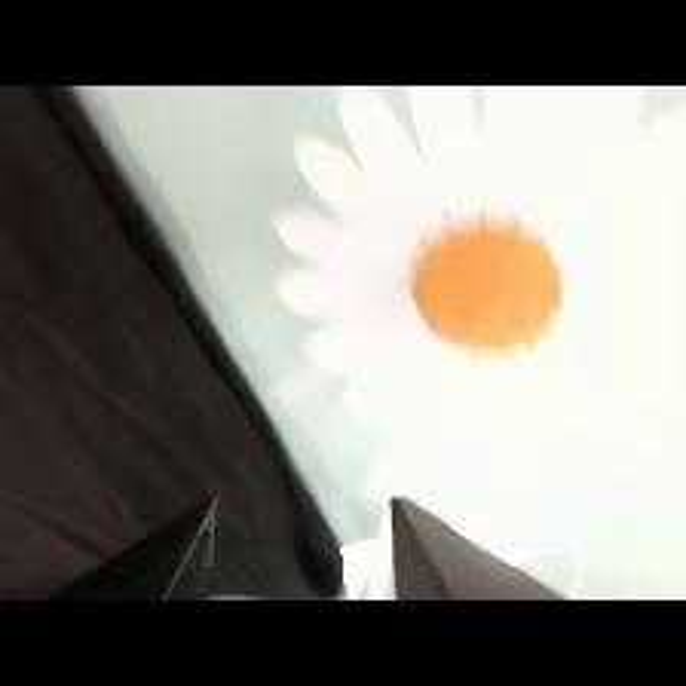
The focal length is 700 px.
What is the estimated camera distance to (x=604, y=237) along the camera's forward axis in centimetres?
17.1

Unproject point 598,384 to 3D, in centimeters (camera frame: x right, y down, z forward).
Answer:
(8.2, 0.1, 19.2)

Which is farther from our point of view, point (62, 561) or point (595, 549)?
point (62, 561)

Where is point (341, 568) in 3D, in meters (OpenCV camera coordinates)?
(0.017, 0.075, 0.280)

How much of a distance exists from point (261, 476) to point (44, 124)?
0.482 feet

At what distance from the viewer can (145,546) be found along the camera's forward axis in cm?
15.5

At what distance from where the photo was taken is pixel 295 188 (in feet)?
0.66

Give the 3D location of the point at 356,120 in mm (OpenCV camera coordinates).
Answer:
(15, -68, 184)

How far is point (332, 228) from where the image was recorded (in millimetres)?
202

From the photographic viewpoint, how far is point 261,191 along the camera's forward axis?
0.678 ft

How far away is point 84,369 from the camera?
29.2 centimetres

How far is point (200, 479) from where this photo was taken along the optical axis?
0.29m

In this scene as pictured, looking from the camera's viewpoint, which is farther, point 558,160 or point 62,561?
point 62,561

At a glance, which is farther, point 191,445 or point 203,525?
point 191,445

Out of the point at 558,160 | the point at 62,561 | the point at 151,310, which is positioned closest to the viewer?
the point at 558,160

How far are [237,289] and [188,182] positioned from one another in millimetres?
37

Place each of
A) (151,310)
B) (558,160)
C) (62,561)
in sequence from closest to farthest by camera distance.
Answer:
(558,160)
(151,310)
(62,561)

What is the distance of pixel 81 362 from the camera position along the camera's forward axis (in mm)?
290

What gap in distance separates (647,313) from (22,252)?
0.22m

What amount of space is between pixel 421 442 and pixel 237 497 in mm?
91

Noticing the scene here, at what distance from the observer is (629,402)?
19.0cm

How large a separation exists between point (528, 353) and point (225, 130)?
10.7 centimetres

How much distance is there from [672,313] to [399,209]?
0.07m
